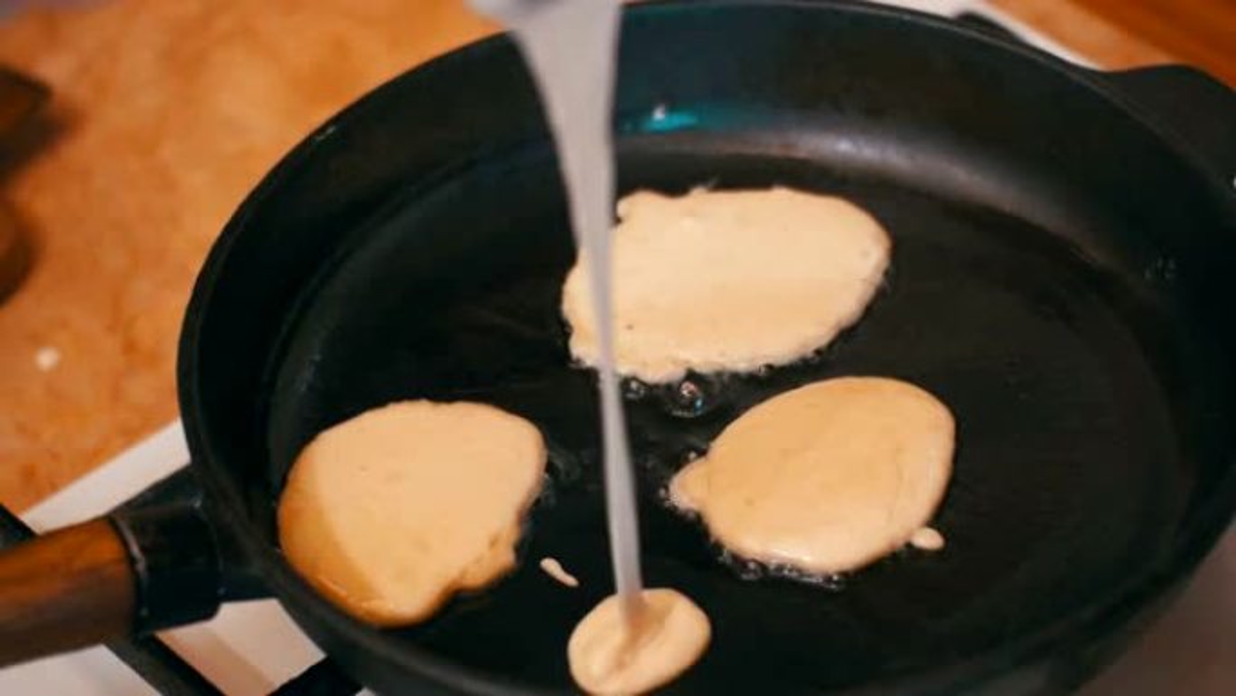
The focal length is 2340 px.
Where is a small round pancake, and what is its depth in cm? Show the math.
Position in the image: (729, 279)
Endpoints: (562, 311), (888, 250)
Span in the image = √((888 − 562)² + (311 − 250)²) = 332 px
Physical span ≈ 9.0 cm
Distance from the camera = focal length × physical span ÷ span in the image = 2340 × 9.0 ÷ 332 = 63.4 cm
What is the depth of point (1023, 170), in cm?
65.6
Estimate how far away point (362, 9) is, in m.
0.81
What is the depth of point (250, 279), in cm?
62.6
